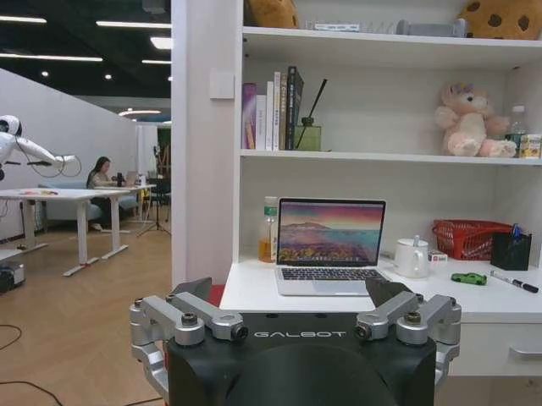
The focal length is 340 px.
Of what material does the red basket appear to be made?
The red basket appears to be made of plastic.
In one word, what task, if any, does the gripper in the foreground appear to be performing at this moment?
None
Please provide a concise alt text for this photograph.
A robotic gripper faces a white desk and shelving unit holding assorted everyday items, with a person seated at a table in the background.
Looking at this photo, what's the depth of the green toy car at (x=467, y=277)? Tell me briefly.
0.886 m.
